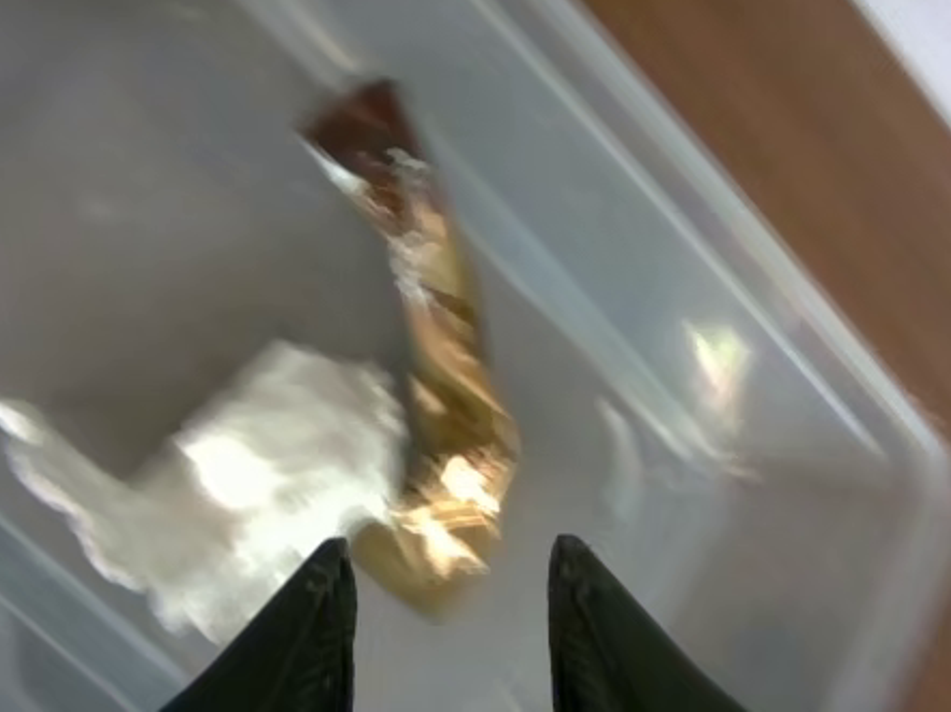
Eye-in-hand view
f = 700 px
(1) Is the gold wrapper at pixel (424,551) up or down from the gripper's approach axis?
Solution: down
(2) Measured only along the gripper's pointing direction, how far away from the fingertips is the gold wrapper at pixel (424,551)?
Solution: 8.5 cm
